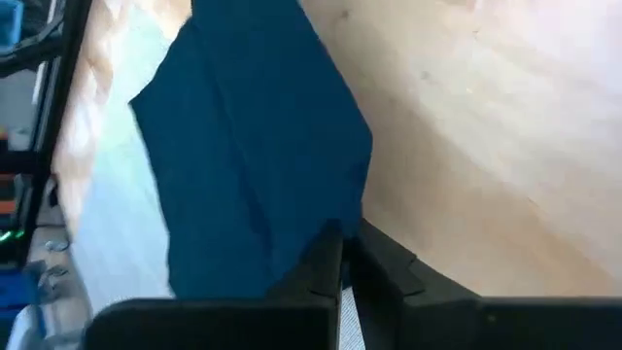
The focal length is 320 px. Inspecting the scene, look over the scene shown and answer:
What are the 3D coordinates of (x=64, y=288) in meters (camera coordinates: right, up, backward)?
(-2.201, -0.992, -2.772)

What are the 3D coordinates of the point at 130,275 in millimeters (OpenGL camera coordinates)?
(-193, -105, -332)

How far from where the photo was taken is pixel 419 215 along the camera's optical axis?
0.469 ft

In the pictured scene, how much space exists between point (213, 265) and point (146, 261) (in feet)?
0.411

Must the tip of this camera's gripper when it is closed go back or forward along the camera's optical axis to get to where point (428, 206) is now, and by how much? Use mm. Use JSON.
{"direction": "forward", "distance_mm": 31}

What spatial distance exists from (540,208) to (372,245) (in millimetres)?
77

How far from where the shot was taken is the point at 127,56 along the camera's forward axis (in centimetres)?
34.0

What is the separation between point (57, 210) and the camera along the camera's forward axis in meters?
0.511

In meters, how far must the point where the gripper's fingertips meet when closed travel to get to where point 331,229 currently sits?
0.018

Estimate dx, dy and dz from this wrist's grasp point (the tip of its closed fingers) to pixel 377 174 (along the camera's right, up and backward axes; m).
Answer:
(0.022, 0.020, -0.047)

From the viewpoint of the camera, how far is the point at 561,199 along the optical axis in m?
0.111

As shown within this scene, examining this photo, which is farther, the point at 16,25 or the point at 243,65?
the point at 16,25

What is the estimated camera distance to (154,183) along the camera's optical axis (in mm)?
298

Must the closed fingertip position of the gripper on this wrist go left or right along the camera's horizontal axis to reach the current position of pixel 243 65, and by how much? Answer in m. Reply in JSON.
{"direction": "left", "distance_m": 0.054}

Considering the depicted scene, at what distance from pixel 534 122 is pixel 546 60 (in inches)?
0.90

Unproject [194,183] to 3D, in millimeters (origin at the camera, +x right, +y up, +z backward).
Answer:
(-91, -5, -244)

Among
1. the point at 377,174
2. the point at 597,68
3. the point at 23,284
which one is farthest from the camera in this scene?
the point at 23,284

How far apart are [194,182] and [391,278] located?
0.210 metres

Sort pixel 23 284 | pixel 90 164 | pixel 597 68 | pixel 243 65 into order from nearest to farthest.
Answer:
pixel 597 68, pixel 243 65, pixel 90 164, pixel 23 284

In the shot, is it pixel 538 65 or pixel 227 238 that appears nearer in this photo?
pixel 538 65

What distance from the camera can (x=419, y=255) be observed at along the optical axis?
14.3 cm

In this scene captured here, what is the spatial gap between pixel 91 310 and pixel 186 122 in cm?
32.7

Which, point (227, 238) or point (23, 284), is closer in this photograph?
point (227, 238)

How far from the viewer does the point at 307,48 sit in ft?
0.575

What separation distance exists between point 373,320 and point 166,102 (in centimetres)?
26.2

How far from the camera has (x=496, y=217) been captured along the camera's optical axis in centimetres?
12.4

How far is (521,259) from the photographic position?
0.389 feet
